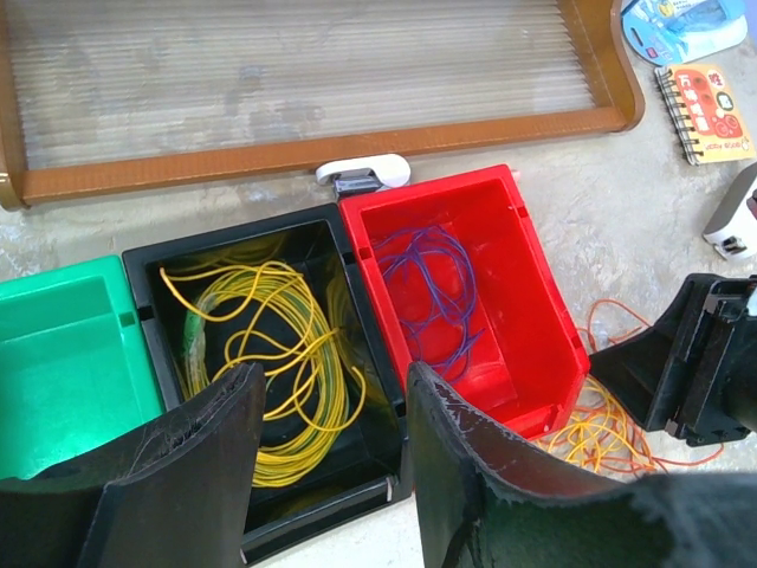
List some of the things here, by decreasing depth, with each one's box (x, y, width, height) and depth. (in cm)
- blue plastic package: [622, 0, 126, 65]; 51.3 cm
- small spiral notebook: [655, 64, 102, 100]; 48.4 cm
- purple cable: [375, 226, 109, 157]; 37.6 cm
- white plastic device: [316, 154, 96, 42]; 37.2 cm
- red plastic bin: [339, 166, 250, 273]; 35.7 cm
- yellow cable: [160, 262, 208, 226]; 33.7 cm
- black plastic bin: [123, 205, 291, 358]; 31.9 cm

